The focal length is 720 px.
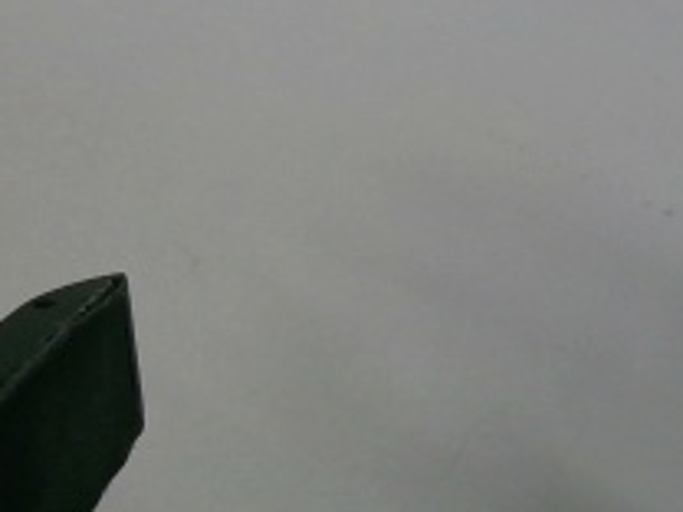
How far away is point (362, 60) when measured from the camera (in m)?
0.22

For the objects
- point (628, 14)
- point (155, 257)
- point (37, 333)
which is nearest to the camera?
point (37, 333)

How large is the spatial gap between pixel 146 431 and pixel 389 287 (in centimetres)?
6.1

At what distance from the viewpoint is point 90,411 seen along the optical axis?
8.3cm

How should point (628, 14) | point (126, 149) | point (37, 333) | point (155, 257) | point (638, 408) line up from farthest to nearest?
point (628, 14)
point (126, 149)
point (155, 257)
point (638, 408)
point (37, 333)

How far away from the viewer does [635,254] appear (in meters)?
0.17

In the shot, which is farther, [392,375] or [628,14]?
[628,14]

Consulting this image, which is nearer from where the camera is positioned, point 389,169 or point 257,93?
point 389,169

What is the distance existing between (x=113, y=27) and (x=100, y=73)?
25mm

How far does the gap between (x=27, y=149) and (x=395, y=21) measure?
0.12 metres

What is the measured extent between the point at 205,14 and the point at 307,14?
35 millimetres

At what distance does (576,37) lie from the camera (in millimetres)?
219

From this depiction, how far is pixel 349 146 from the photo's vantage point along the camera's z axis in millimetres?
198

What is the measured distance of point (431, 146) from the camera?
195 mm

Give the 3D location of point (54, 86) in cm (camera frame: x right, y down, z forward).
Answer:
(-8.7, -5.2, 22.6)

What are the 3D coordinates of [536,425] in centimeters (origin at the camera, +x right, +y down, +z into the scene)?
(4.0, 3.4, 14.1)

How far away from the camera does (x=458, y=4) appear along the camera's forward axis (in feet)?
0.78

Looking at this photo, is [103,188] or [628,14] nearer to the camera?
[103,188]

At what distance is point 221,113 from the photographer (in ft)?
0.69

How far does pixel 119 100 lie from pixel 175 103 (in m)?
0.02

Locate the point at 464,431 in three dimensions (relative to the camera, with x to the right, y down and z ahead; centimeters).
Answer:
(2.5, 3.5, 14.2)

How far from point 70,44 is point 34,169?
0.06m

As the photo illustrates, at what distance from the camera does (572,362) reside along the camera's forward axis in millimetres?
149
